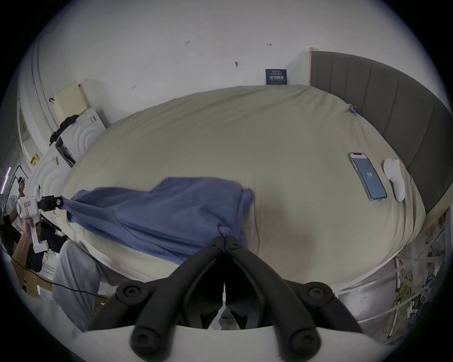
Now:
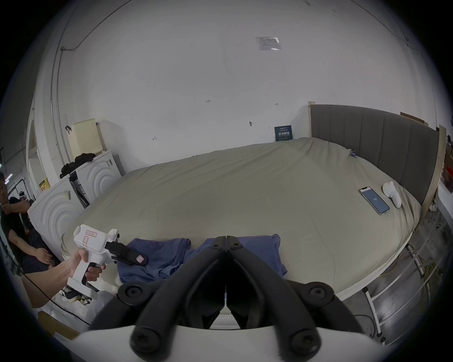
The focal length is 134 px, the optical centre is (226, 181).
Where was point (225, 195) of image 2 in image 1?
[171, 138]
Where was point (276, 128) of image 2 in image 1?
[267, 70]
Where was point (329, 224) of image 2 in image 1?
[278, 191]
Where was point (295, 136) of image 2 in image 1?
[290, 82]
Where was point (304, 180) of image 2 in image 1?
[270, 124]
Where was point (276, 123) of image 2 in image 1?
[267, 65]
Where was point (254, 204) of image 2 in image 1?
[192, 149]
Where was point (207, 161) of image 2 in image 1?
[178, 104]
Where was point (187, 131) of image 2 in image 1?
[166, 75]
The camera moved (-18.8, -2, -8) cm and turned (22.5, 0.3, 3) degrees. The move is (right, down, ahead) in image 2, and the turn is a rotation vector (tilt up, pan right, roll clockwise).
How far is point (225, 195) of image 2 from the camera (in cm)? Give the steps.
Same point in image 1: (171, 138)
Lens distortion: too large to triangulate
Depth ≈ 51.6 cm
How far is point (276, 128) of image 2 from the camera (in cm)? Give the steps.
Same point in image 1: (267, 70)
Lens distortion: too large to triangulate
Depth ≈ 115.1 cm
